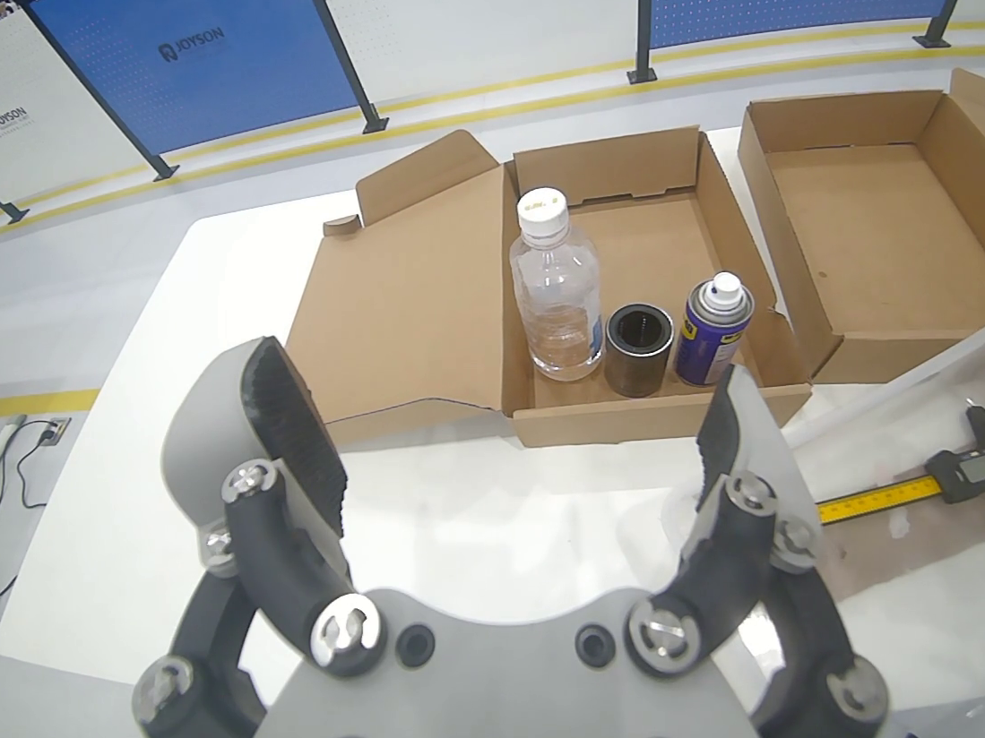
For a person standing where the camera is and facing the same way, which hand, right or left, is nearer to the black cylinder near (641, 334)?
(A) right
(B) left
Answer:
(A)
Hit the black cylinder near (641, 334) from its left side, as seen in the image: would it move toward the picture's middle?
(A) yes
(B) no
Answer:
(B)
